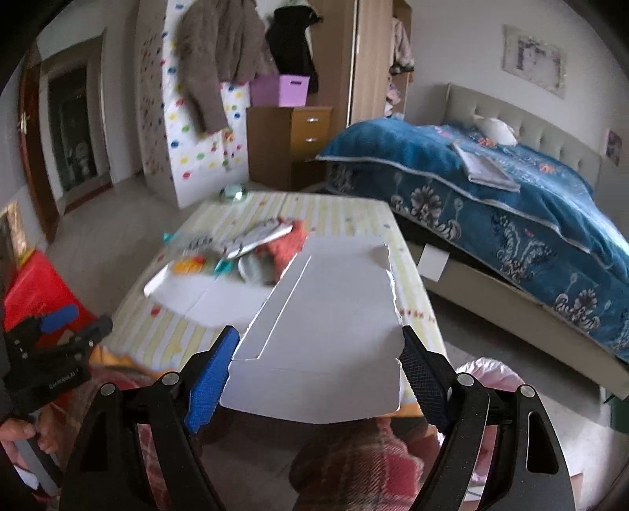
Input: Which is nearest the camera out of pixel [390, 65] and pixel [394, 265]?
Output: Pixel [394, 265]
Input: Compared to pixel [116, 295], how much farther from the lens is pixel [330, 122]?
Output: Approx. 66.7 centimeters
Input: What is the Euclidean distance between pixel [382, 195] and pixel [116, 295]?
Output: Approx. 112.5 centimeters
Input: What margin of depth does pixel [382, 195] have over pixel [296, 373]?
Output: Approx. 55.3 centimeters
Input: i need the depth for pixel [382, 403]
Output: Approx. 8.4 centimeters
